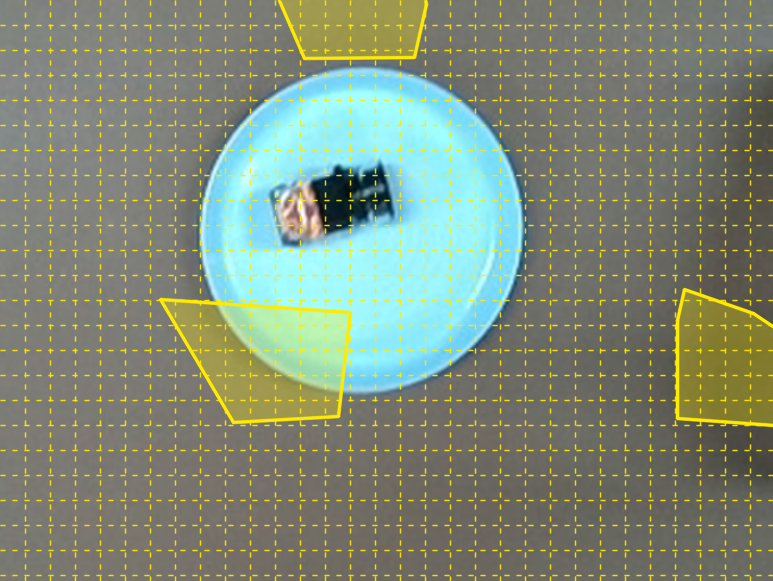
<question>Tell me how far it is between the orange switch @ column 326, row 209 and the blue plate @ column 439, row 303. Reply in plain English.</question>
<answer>The segment joining the orange switch @ column 326, row 209 and the blue plate @ column 439, row 303 has a length of 9.0 centimeters.</answer>
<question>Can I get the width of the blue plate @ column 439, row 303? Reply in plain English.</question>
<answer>For the blue plate @ column 439, row 303, the width is 18.8 centimeters.</answer>
